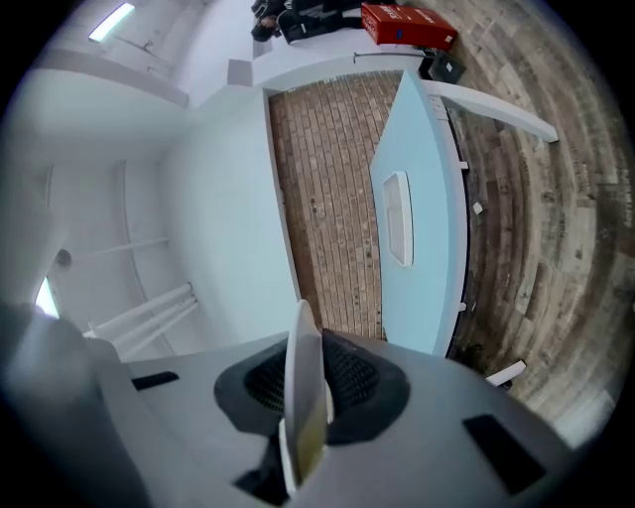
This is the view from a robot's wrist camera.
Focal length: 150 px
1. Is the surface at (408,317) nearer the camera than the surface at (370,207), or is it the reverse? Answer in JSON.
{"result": "surface at (408,317)"}
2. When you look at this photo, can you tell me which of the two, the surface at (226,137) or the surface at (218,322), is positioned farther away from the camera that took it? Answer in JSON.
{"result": "surface at (218,322)"}
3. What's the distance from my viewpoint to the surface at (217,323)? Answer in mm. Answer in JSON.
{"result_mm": 1518}
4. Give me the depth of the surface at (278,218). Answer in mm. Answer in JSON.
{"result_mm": 1046}
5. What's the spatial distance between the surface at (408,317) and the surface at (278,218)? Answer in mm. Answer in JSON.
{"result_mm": 981}
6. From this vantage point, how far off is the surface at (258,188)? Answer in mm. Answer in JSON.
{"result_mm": 1019}
